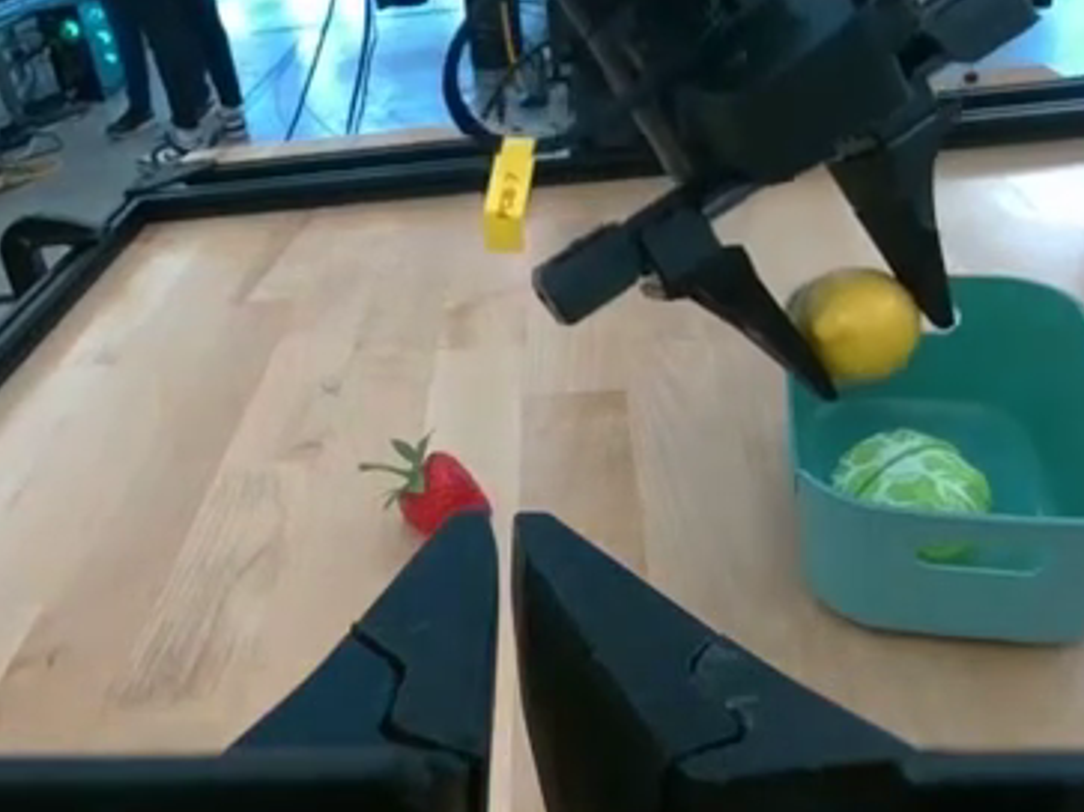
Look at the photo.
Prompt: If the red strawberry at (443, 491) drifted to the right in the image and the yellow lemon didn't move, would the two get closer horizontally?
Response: yes

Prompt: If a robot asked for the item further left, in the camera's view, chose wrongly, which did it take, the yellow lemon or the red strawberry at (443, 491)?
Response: the yellow lemon

